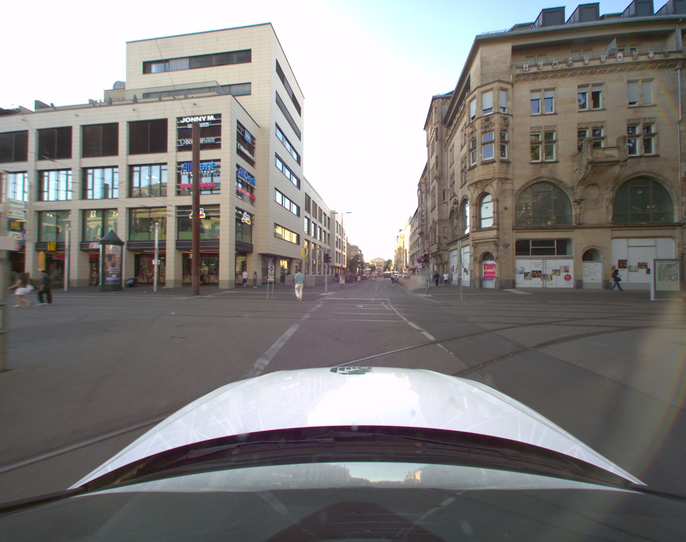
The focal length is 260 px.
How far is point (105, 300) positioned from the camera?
15.0 metres

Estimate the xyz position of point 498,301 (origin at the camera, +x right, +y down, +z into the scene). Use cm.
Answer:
(924, 194, 1570)

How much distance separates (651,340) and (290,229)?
114 feet

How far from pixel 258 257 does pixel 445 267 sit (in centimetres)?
2303

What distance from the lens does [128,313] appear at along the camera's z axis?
10300mm

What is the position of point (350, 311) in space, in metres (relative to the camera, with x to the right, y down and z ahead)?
(0.12, 1.81, 11.31)

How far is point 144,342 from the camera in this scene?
18.9 ft

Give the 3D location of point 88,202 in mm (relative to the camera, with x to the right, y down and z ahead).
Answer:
(-26976, -6854, 26705)

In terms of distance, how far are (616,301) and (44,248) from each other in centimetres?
5004

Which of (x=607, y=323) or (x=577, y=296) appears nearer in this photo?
(x=607, y=323)

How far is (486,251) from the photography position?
870 inches

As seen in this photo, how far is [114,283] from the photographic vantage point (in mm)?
22484

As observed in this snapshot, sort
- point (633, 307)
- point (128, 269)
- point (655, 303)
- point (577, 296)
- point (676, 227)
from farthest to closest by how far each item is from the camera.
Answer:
point (128, 269)
point (676, 227)
point (577, 296)
point (655, 303)
point (633, 307)

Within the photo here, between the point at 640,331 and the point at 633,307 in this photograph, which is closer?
the point at 640,331

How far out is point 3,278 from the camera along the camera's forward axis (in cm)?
389

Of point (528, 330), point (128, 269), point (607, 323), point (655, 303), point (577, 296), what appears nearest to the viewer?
point (528, 330)

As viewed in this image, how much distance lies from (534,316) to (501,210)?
14276 mm

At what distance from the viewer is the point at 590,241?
20.5m

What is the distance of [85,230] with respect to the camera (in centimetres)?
2734

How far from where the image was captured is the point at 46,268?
26373 mm

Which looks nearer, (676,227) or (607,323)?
(607,323)

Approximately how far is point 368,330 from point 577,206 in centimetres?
2308

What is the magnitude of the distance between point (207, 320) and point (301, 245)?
33.2m
